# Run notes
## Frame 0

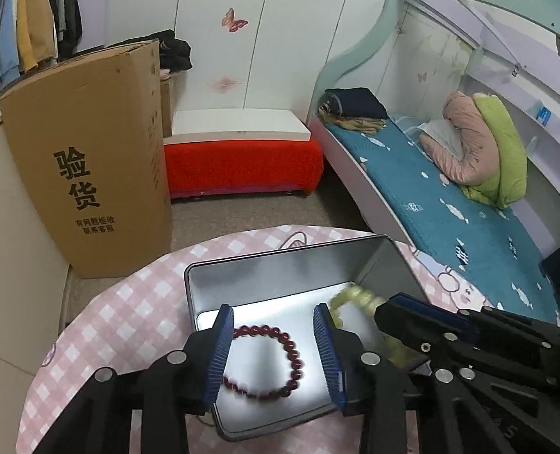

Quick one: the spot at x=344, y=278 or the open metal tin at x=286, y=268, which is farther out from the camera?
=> The spot at x=344, y=278.
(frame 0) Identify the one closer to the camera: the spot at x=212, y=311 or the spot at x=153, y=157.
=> The spot at x=212, y=311.
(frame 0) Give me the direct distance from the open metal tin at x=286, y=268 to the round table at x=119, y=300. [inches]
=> 5.6 inches.
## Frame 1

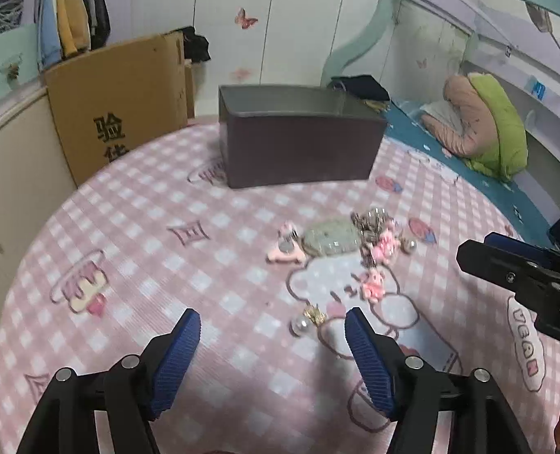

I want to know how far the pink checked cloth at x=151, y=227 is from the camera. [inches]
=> 6.9 inches.
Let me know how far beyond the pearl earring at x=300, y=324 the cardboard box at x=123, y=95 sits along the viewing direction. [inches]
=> 18.2 inches.
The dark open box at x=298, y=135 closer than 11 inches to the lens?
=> Yep.
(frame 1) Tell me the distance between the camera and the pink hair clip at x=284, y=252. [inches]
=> 6.5 inches.
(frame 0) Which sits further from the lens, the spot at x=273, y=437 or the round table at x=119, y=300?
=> The round table at x=119, y=300.
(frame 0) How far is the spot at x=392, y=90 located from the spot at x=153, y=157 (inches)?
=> 58.6 inches.
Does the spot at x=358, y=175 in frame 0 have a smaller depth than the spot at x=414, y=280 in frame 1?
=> Nope.
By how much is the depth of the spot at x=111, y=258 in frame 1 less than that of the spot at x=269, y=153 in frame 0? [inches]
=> 39.2 inches.
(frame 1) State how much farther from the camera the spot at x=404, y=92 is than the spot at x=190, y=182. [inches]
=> 51.3 inches.
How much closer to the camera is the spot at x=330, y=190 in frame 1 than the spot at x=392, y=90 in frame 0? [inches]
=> 45.3 inches.
